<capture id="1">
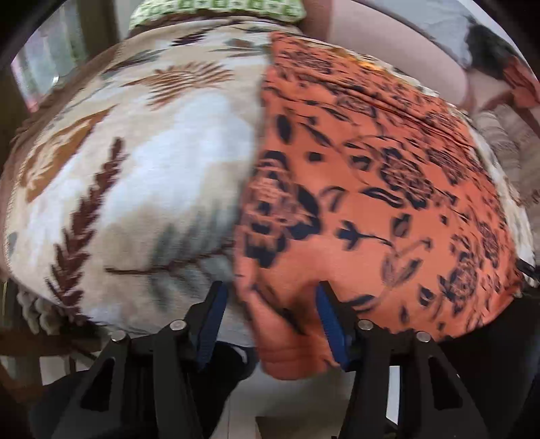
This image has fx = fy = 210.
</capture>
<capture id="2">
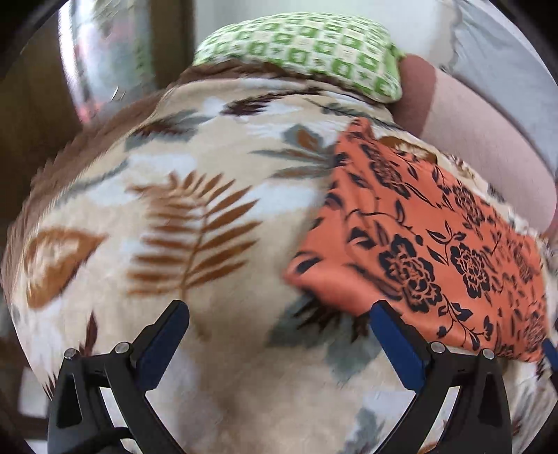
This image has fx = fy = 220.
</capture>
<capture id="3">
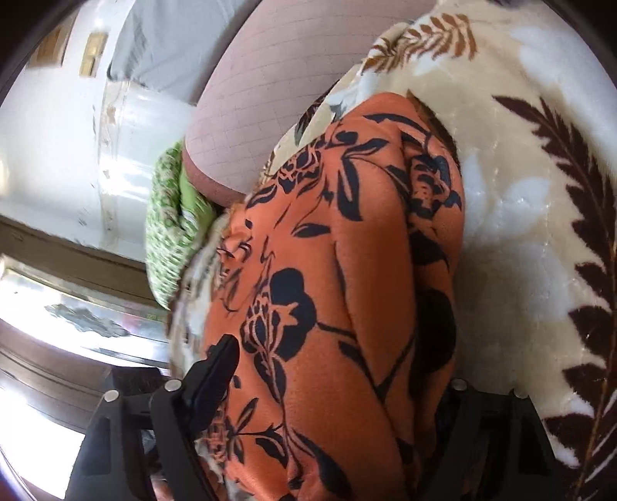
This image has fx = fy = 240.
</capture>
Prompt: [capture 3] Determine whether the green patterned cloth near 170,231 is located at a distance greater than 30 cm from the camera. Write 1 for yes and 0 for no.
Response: 1

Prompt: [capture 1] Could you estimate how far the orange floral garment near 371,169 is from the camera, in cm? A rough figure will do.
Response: 15 cm

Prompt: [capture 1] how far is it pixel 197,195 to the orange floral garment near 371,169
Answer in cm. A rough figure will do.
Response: 14 cm

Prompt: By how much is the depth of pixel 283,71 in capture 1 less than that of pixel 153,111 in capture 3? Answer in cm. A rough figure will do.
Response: 32 cm

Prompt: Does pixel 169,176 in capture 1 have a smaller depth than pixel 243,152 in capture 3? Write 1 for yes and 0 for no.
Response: 1

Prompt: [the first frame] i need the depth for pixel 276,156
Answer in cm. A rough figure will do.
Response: 12 cm

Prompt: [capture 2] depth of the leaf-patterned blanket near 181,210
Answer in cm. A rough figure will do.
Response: 19 cm

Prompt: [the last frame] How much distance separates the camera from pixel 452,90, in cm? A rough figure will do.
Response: 10 cm

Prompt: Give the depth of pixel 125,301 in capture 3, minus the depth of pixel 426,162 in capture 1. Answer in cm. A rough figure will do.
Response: 79 cm

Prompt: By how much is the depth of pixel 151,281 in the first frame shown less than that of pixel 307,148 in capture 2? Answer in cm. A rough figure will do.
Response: 15 cm

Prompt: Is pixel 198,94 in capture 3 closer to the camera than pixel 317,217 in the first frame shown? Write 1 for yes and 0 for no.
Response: 0

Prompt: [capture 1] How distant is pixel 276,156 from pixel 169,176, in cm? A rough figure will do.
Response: 8 cm

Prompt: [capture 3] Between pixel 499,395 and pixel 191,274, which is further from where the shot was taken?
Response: pixel 191,274

